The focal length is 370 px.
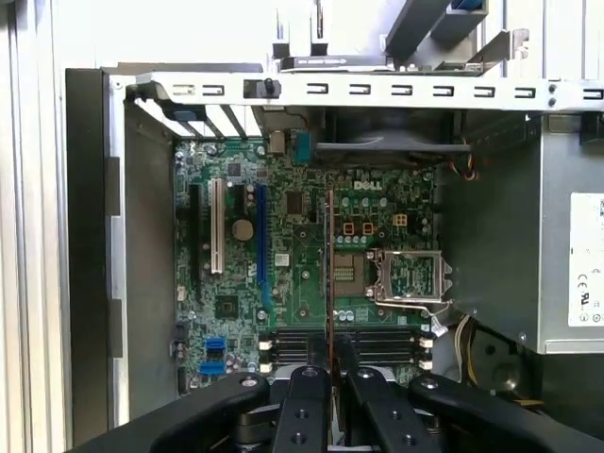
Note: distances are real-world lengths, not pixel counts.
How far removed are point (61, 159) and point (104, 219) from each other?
216 millimetres

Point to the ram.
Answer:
(329,263)

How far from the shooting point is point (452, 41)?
14.09 inches

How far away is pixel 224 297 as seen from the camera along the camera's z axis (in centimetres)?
35.2

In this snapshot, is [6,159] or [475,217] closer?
[475,217]

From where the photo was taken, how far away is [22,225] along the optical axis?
357 millimetres

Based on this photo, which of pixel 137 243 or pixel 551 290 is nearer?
pixel 551 290

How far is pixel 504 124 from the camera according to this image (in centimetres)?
24.6

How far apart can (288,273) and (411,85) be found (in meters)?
0.21

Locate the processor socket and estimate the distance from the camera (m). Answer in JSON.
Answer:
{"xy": [411, 275], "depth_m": 0.357}

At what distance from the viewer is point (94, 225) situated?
7.63 inches

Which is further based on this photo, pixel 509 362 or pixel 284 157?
pixel 509 362

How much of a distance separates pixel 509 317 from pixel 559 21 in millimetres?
314

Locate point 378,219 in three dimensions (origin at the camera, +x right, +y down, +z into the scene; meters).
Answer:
(0.072, -0.011, 0.354)

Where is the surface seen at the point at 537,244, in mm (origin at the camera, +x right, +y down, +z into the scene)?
(138, 8, 217)

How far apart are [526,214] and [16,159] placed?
0.43 meters

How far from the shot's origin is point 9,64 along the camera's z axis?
35.1cm

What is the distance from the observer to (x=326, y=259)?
1.155 ft

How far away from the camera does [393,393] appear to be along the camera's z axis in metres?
0.10
